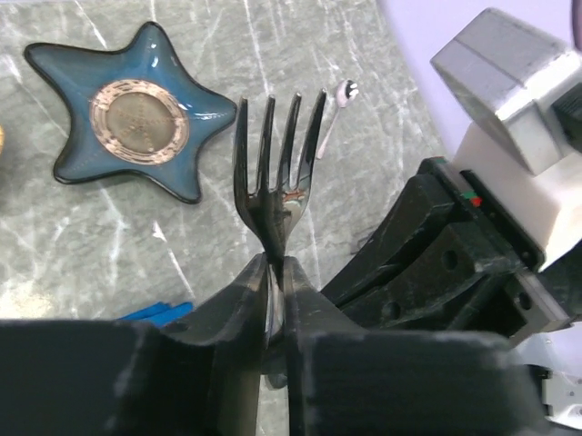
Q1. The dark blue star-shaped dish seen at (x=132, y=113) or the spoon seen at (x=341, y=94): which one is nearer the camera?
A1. the dark blue star-shaped dish

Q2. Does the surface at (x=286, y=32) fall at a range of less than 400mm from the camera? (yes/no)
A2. no

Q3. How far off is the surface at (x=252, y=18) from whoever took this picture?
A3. 543mm

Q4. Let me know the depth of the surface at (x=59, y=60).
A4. 352mm

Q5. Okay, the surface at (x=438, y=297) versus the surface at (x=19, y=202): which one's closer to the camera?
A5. the surface at (x=438, y=297)

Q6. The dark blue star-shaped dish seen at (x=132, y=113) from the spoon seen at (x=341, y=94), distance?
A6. 338mm

